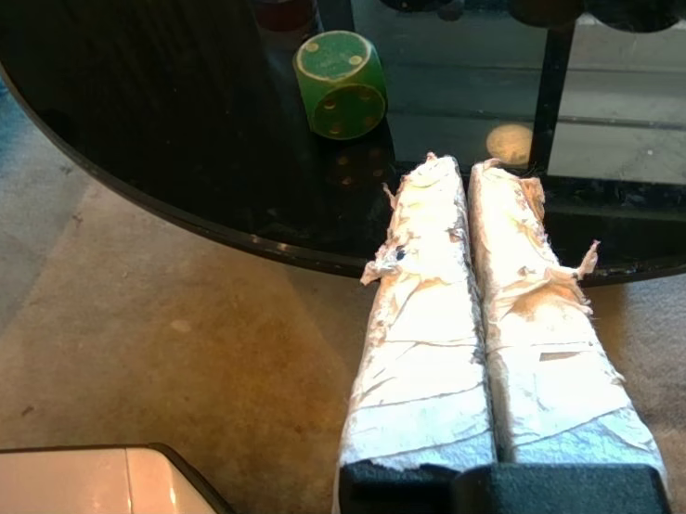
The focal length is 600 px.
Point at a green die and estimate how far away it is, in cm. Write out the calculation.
Location: (338, 66)
Opposite edges: (329, 31), (354, 137)
Size in pixels = √((354 - 329)² + (137 - 31)²) = 109 px
True size ≈ 6.8 cm
Distance = focal length · true size / size in pixels = 600 · 6.8 / 109 = 37.4 cm
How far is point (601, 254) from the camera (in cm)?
33.4
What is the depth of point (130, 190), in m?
0.385
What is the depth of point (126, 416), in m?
0.750
